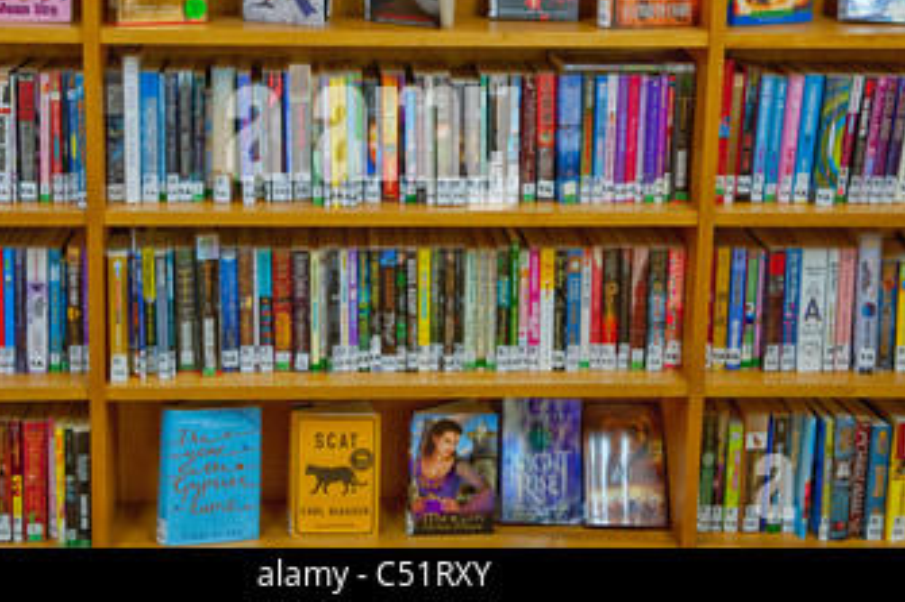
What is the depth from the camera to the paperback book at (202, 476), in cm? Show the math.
Edge pixels: (208, 407), (208, 544)
Physical size parallel to the image plane ≈ 26.1 cm
Apparent size = 544 - 407 = 137 px
Focal length ≈ 1330 px
Depth = focal length * physical size / apparent size = 1330 * 26.1 / 137 = 253.4 cm
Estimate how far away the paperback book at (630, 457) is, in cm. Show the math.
Edge pixels: (624, 401), (625, 528)
Physical size parallel to the image plane ≈ 25.1 cm
Apparent size = sqrt((625 - 624)^2 + (528 - 401)^2) = 127 px
Depth = focal length * physical size / apparent size = 1330 * 25.1 / 127 = 262.9 cm
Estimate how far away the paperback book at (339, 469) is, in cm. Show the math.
Edge pixels: (333, 404), (333, 535)
Physical size parallel to the image plane ≈ 25.0 cm
Apparent size = 535 - 404 = 131 px
Depth = focal length * physical size / apparent size = 1330 * 25.0 / 131 = 253.8 cm
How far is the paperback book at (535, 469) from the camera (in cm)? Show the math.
Edge pixels: (541, 398), (540, 525)
Physical size parallel to the image plane ≈ 24.9 cm
Apparent size = sqrt((541 - 540)^2 + (525 - 398)^2) = 127 px
Depth = focal length * physical size / apparent size = 1330 * 24.9 / 127 = 260.8 cm
